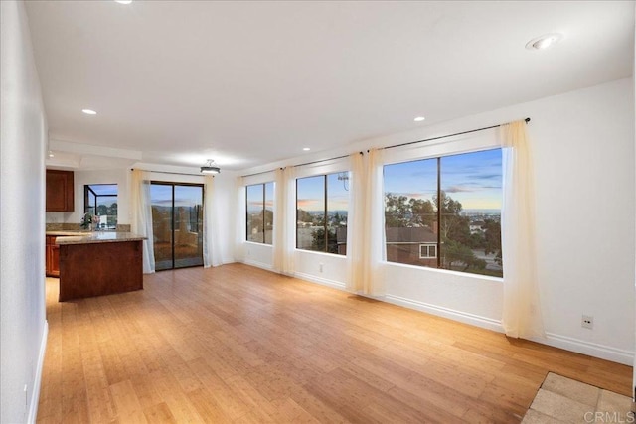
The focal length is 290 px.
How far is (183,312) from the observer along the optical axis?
13.7 feet

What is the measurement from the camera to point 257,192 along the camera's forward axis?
8055 mm

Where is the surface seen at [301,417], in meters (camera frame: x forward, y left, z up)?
(2.03, 0.11, -1.44)

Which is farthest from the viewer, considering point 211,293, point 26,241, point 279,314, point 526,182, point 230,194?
point 230,194

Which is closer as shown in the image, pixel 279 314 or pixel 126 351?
pixel 126 351

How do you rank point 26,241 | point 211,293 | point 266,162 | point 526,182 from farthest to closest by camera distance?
point 266,162 > point 211,293 > point 526,182 > point 26,241

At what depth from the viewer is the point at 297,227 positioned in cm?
661

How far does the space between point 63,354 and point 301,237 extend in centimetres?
435

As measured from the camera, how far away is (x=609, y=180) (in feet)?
9.05

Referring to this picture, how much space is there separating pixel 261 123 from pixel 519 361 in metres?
3.90

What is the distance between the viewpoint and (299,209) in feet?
21.8

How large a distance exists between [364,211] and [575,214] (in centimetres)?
259

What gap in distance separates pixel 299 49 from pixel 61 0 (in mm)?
1407

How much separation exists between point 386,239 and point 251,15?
12.0ft

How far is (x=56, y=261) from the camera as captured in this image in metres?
6.41

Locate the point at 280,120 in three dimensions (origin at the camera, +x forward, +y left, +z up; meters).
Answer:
(3.76, 0.48, 1.18)

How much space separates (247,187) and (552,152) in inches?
271

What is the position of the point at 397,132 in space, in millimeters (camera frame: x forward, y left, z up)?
(4340, -1196, 1189)

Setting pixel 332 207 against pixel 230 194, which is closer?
pixel 332 207

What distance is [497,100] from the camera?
10.3 feet

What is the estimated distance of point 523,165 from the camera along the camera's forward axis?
319 centimetres

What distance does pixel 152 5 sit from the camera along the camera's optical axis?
5.51 ft

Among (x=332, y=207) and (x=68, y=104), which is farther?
(x=332, y=207)
